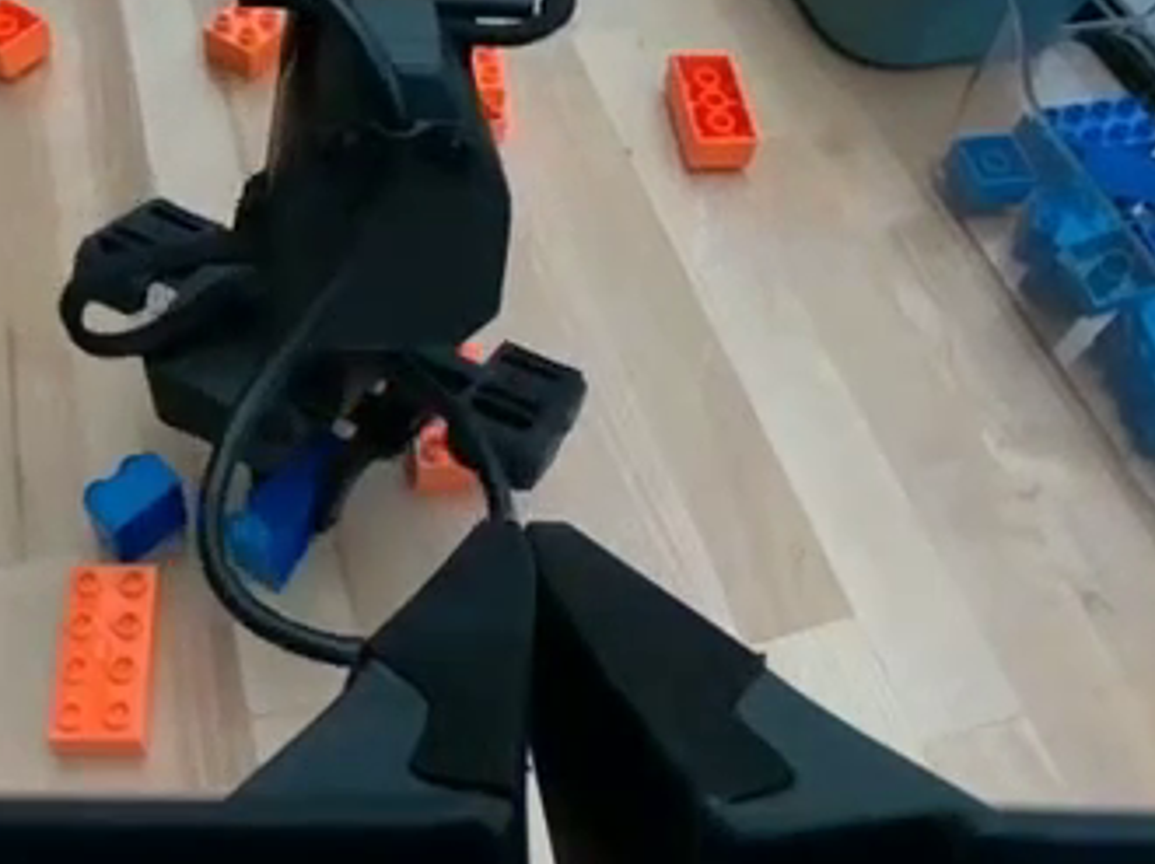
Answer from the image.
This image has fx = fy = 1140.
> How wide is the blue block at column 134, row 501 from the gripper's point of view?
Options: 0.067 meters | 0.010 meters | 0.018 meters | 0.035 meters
0.035 meters
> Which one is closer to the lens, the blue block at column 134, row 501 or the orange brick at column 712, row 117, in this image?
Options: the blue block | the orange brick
the blue block
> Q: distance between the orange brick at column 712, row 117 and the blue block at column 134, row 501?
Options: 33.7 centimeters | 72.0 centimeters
33.7 centimeters
